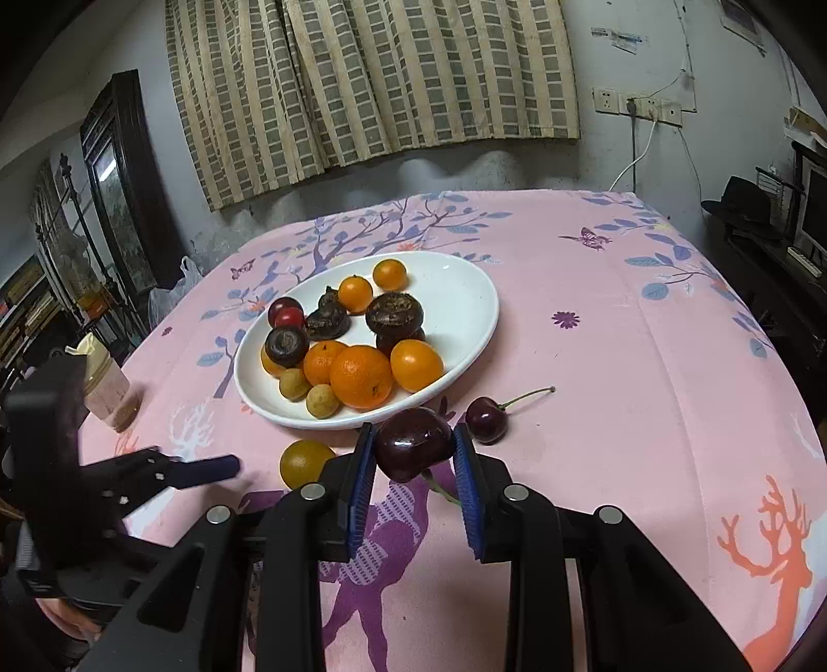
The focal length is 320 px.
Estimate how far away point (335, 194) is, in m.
1.046
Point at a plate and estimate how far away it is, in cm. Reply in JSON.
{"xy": [458, 297], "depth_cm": 32.0}
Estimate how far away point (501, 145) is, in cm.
83.1
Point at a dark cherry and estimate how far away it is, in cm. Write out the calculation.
Location: (414, 439)
Endpoints: (395, 414), (426, 469)
Span in pixels = sqrt((426 - 395)^2 + (469 - 414)^2) = 63 px
Physical span ≈ 2.4 cm
Depth = focal length * physical span / span in pixels = 320 * 2.4 / 63 = 12.2 cm
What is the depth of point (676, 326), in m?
0.215
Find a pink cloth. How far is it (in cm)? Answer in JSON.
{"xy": [673, 411], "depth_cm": 16.7}
